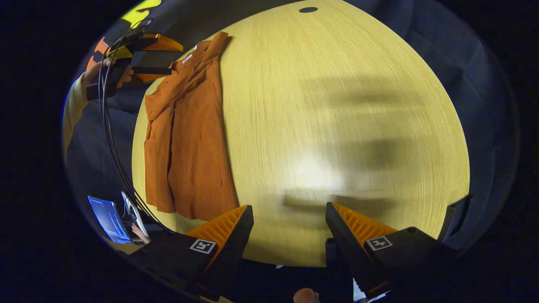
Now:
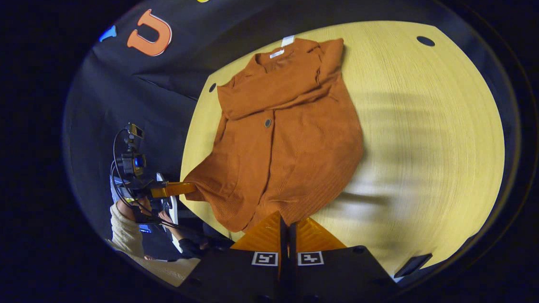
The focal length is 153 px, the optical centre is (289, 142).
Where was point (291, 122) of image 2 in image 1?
[182, 106]
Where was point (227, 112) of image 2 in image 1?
[149, 114]
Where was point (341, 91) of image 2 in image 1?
[213, 71]
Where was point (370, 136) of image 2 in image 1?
[231, 97]
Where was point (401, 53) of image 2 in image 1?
[275, 26]
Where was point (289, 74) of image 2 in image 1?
[187, 71]
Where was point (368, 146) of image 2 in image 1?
[229, 105]
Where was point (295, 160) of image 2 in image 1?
[182, 135]
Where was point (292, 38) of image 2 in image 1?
[200, 43]
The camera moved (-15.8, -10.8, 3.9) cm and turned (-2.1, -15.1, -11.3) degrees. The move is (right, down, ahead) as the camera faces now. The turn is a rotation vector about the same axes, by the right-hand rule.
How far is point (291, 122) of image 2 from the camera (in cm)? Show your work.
In image 1: (182, 106)
Lens distortion: too large to triangulate
Estimated depth ~ 32.4 cm
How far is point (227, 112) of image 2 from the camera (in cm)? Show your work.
In image 1: (149, 114)
Lens distortion: too large to triangulate
Estimated depth ~ 43.6 cm
